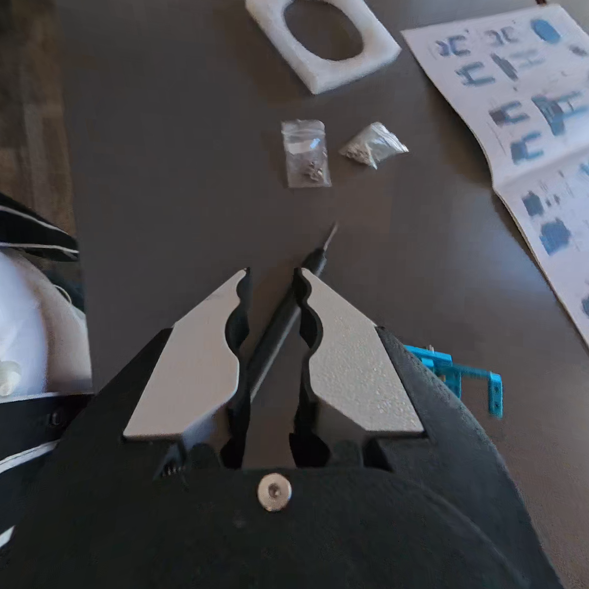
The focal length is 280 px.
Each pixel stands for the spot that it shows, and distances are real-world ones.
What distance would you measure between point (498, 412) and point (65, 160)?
5.469 ft

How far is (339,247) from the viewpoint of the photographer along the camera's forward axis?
0.247m

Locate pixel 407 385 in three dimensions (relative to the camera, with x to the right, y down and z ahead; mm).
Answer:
(29, 24, 76)

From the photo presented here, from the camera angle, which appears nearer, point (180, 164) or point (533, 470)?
point (180, 164)

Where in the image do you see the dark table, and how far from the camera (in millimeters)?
[168, 142], 227 millimeters

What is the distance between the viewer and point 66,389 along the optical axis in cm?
18.5

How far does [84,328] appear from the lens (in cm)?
20.6

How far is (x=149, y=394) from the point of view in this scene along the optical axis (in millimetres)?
70

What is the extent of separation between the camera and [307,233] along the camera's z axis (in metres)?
0.242

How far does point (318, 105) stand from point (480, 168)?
184mm

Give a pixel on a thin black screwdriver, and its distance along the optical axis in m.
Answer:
(281, 320), 0.214 m

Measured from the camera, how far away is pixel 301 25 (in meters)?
0.290

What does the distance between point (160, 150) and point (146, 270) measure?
10.2cm

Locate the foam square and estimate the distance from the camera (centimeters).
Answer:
(321, 73), 26.7 centimeters

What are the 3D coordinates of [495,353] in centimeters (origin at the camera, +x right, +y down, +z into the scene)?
(17.9, 5.3, 26.5)

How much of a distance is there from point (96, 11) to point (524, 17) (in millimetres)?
508

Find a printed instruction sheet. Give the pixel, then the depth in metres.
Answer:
(542, 142), 0.327 metres

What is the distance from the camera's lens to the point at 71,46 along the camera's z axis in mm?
222

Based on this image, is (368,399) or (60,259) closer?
(368,399)

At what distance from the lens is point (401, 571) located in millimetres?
42
